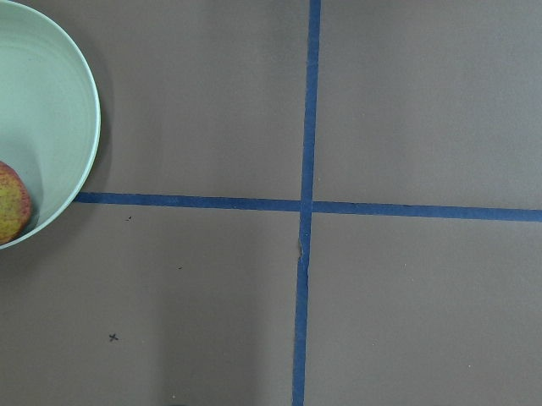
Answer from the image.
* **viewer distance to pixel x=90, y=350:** 35.1 cm
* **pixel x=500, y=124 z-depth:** 34.9 cm
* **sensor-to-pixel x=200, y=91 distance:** 36.3 cm
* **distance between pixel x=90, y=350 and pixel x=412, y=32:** 41.0 cm
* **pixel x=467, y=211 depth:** 34.5 cm
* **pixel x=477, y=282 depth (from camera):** 34.1 cm
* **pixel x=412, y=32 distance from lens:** 35.8 cm
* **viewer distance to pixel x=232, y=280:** 35.0 cm
